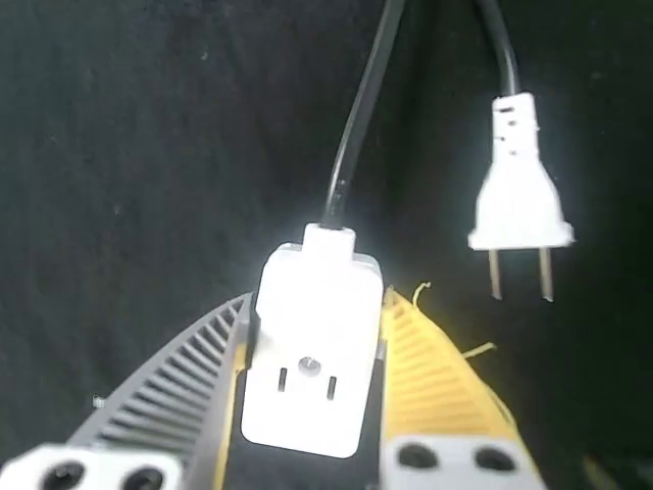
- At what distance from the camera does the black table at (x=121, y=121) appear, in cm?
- Close to 13.6 centimetres.
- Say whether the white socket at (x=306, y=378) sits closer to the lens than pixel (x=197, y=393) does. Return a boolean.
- false
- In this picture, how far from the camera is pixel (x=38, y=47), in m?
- Estimated at 0.131 metres.
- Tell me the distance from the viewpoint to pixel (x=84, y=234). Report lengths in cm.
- 14.9 centimetres.
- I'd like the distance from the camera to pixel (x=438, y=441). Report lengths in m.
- Somewhere near 0.077 metres.
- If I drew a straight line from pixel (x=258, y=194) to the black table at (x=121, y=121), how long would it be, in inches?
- Looks like 1.8 inches.
